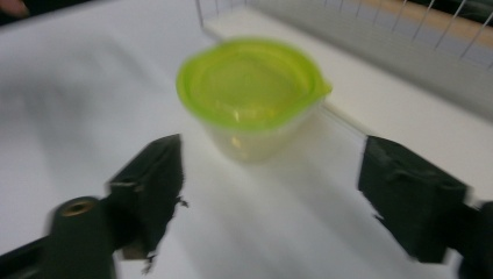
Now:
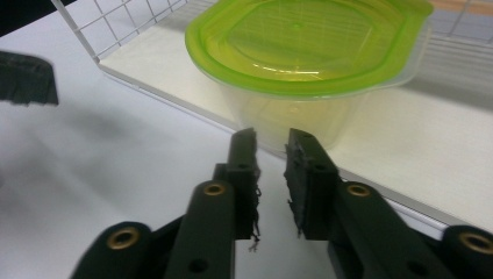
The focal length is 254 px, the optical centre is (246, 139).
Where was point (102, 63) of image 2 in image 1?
[205, 23]
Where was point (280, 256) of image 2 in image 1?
[296, 153]
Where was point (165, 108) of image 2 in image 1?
hidden
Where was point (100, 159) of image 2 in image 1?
hidden
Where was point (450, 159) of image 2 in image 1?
[418, 126]
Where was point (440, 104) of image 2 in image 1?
[428, 97]
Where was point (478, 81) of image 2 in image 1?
[462, 90]
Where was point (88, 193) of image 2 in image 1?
hidden
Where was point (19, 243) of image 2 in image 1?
[147, 112]
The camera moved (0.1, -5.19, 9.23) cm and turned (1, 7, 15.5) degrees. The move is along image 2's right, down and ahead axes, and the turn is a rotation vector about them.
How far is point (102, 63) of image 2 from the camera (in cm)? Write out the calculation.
In image 1: (205, 23)
Lens distortion: small
Corrected for the turn = (205, 23) rotated by (-1, -7, -15.5) degrees = (143, 44)
Disparity in x = 143 - 102 = 41 px
Pixels from centre = 143 - 246 = -103 px
Depth = (focal length · move right - pixels from centre · move ahead) / disparity = (254 · 0.1 - (-103) · 9.23) / 41 = (25.4 - (-950.69)) / 41 = 976.09 / 41 = 23.8 cm
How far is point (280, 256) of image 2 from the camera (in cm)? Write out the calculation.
In image 1: (296, 153)
Lens distortion: small
Corrected for the turn = (296, 153) rotated by (-1, -7, -15.5) degrees = (267, 148)
Disparity in y = 148 - 256 = -108 px
Pixels from centre = 148 - 139 = 9 px
Depth = (focal length · move down - pixels from centre · move ahead) / disparity = (254 · (-5.19) - 9 · 9.23) / (-108) = (-1318.26 - 83.07) / (-108) = -1401.33 / (-108) = 13.0 cm
